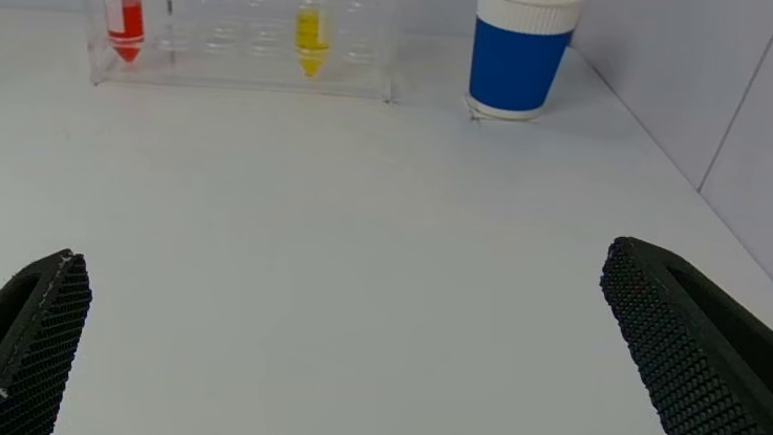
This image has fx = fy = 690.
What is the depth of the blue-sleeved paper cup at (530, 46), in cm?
48.1
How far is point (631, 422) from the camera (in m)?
0.280
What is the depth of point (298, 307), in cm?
32.8
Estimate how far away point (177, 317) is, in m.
0.318
